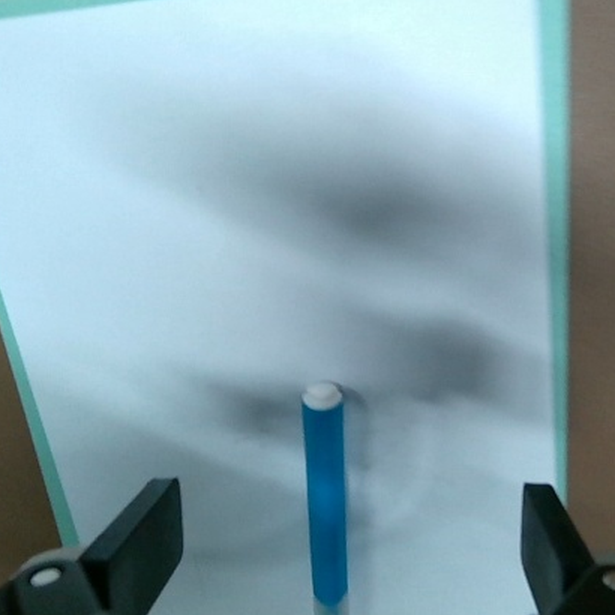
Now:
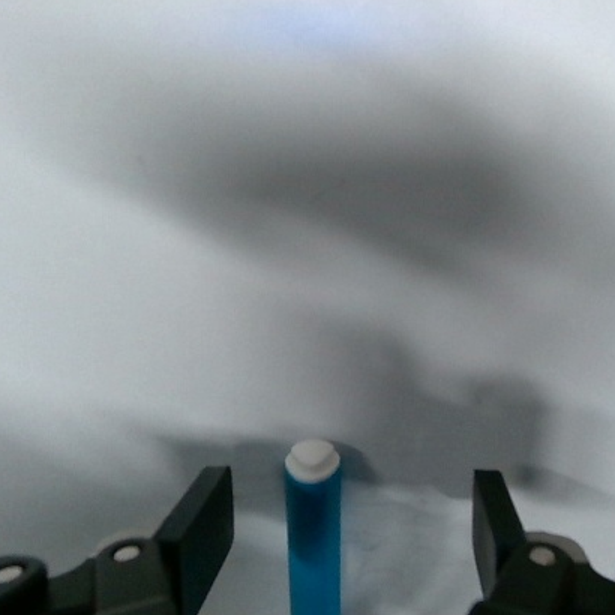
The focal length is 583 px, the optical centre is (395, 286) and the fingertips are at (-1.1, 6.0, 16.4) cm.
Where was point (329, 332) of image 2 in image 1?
[326, 293]
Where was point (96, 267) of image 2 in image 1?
[161, 259]
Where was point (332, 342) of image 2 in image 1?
[329, 302]
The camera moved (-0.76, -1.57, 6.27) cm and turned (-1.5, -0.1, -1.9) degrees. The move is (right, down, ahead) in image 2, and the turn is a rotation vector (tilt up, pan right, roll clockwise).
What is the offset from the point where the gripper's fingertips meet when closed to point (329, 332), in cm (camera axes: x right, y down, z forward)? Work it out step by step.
Match in image 1: (326, 293)
Lens distortion: small
Without the rotation = (326, 293) rotated by (1.5, 0.1, 1.9) degrees = (327, 275)
Parallax in y = 275 − 332 = -57 px
Pixels from centre = 275 − 286 = -11 px
Depth = (focal length × move down − pixels from centre × move ahead) ÷ parallax = (583 × (-1.57) − (-11) × 6.27) ÷ (-57) = (-915.31 − (-68.97)) ÷ (-57) = -846.34 ÷ (-57) = 14.8 cm
Right of the camera = (x − centre x) × depth ÷ focal length = (329 − 395) × 14.8 ÷ 583 = -1.7 cm
Down from the camera = (y − centre y) × depth ÷ focal length = (332 − 286) × 14.8 ÷ 583 = 1.2 cm
Offset = (right, down, depth) − fingertips = (-1.7, 1.2, 14.8) − (-1.1, 6.0, 16.4) = (-0.6, -4.8, -1.6) cm
Between the fingers? no
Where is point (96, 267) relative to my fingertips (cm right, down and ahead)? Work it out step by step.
Match in image 1: (161, 259)
Lens distortion: small
Without the rotation = (161, 259) rotated by (1.5, 0.1, 1.9) degrees = (163, 236)
Parallax in x = 163 − 96 = 67 px
Pixels from centre = 163 − 395 = -232 px
Depth = (focal length × move right − pixels from centre × move ahead) ÷ parallax = (583 × (-0.76) − (-232) × 6.27) ÷ 67 = (-443.08 − (-1454.64)) ÷ 67 = 1011.56 ÷ 67 = 15.1 cm
Right of the camera = (x − centre x) × depth ÷ focal length = (96 − 395) × 15.1 ÷ 583 = -7.7 cm
Down from the camera = (y − centre y) × depth ÷ focal length = (267 − 286) × 15.1 ÷ 583 = -0.5 cm
Offset = (right, down, depth) − fingertips = (-7.7, -0.5, 15.1) − (-1.1, 6.0, 16.4) = (-6.6, -6.5, -1.3) cm
Between the fingers? no
